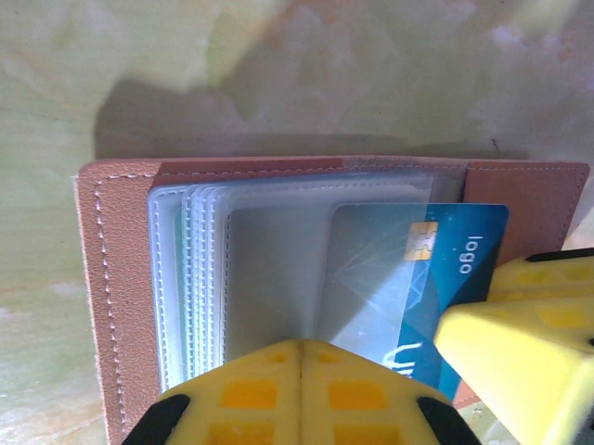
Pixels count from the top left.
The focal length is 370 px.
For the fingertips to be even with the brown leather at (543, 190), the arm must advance 5.1 centimeters.
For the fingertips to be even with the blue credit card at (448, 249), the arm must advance 1.7 centimeters.
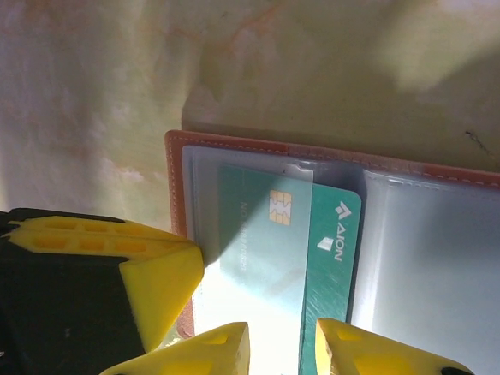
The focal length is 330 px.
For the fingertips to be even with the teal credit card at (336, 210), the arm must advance 2.4 centimeters.
